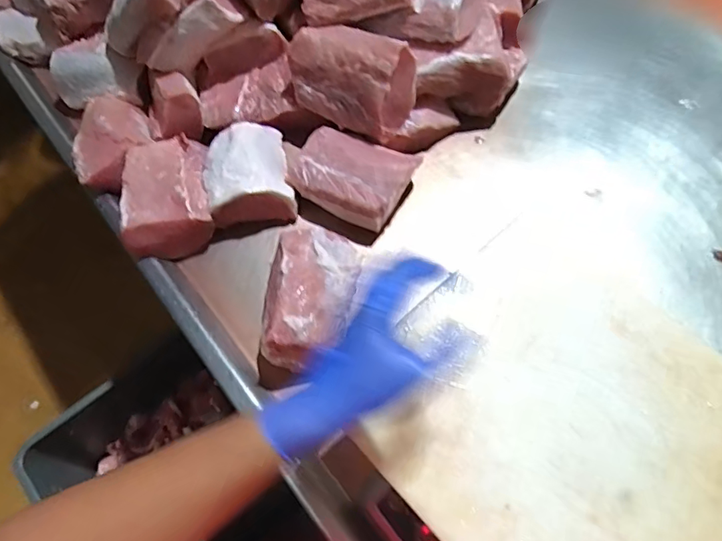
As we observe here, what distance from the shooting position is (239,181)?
64.7 cm

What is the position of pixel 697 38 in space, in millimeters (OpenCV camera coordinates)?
(568, -393, 821)

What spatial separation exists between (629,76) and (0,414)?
5.907 ft

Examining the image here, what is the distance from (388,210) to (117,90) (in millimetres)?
467

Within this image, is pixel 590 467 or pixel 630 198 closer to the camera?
pixel 590 467

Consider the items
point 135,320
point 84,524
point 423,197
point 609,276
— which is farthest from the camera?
point 135,320

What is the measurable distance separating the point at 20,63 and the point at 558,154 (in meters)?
0.91

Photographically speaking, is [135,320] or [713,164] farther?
[135,320]

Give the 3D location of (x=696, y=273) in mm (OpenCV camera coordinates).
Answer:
(442, 4, 640)

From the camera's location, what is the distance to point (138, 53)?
27.57 inches

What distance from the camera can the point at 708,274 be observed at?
636 mm

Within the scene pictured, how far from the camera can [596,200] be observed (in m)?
0.70

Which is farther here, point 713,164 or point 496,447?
point 713,164

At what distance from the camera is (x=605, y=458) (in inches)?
16.37

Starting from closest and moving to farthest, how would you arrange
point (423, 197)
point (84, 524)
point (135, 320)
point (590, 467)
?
point (84, 524) < point (590, 467) < point (423, 197) < point (135, 320)

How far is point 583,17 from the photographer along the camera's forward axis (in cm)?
84.3

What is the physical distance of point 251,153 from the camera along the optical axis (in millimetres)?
673

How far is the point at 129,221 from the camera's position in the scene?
62.3cm

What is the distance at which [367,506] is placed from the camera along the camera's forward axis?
0.50 m

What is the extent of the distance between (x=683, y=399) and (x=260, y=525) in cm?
93.4

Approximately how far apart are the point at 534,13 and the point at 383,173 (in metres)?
0.45

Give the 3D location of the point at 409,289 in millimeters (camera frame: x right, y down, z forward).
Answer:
(39, 15, 393)

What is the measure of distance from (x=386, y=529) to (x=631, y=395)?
269mm
